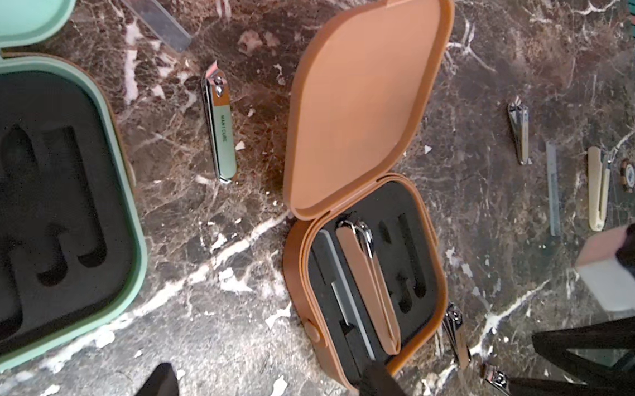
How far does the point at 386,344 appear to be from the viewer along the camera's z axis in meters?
0.251

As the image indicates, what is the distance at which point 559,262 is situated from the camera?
1.392 feet

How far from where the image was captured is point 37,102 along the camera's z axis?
13.8cm

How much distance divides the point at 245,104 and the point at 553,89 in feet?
1.219

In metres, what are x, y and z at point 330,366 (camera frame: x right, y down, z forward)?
(0.005, 0.091, 0.231)

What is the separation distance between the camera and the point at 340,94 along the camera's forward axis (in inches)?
6.97

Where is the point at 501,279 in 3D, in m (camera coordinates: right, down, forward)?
(0.157, 0.065, 0.361)

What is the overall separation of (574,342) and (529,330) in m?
0.101

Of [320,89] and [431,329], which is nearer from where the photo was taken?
[320,89]

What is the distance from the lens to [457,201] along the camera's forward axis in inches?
12.90

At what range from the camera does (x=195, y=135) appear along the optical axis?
0.192m

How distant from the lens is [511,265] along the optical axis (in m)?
0.371

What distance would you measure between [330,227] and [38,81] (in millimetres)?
162

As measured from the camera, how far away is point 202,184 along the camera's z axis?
0.195 m

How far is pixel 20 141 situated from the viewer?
0.137 metres

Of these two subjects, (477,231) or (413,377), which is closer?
(413,377)

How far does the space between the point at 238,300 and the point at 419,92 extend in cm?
15.3

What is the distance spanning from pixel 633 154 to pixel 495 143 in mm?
313

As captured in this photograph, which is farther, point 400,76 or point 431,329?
point 431,329

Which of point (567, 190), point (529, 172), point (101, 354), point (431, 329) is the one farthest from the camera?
point (567, 190)

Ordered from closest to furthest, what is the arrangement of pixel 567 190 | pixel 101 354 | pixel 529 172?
pixel 101 354
pixel 529 172
pixel 567 190

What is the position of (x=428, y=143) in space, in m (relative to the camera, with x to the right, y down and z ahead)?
(0.084, -0.042, 0.307)

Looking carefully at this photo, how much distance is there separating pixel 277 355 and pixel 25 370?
0.124m
